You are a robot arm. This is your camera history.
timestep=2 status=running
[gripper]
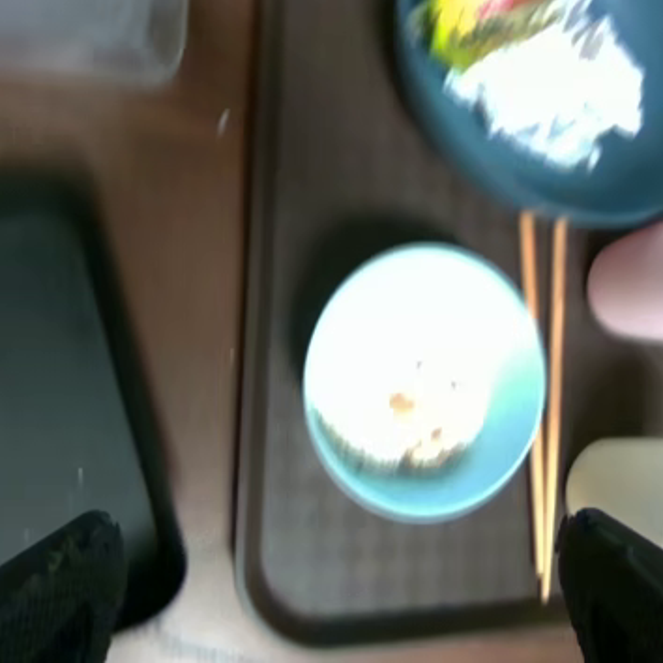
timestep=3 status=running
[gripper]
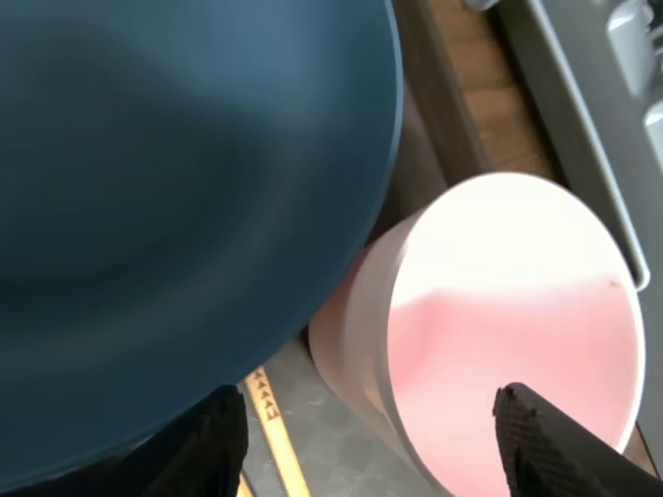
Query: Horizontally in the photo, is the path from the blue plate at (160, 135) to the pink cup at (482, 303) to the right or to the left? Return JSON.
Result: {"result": "right"}
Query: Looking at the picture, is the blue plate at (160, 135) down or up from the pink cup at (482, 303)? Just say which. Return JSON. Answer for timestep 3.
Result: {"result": "up"}
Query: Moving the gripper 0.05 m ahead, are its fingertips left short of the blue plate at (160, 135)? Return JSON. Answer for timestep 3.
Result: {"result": true}
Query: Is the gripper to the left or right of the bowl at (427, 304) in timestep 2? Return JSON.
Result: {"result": "left"}
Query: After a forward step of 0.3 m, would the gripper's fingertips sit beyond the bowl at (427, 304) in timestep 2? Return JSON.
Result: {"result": true}
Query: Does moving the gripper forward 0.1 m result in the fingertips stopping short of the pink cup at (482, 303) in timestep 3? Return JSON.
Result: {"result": false}
